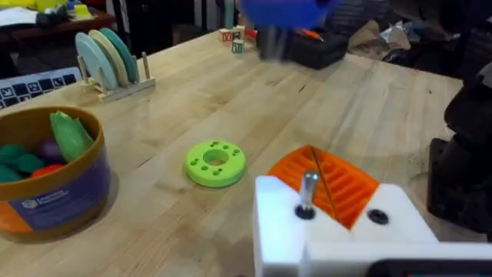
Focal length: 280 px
The z-distance from the camera to the bucket at pixel <51, 202> is 0.273 m.
Measured across, the lime-green disc at pixel <216, 158> comes to 0.085 m.
From the lime-green disc at pixel <216, 158> to the bucket at pixel <51, 202> it is 0.213 m.
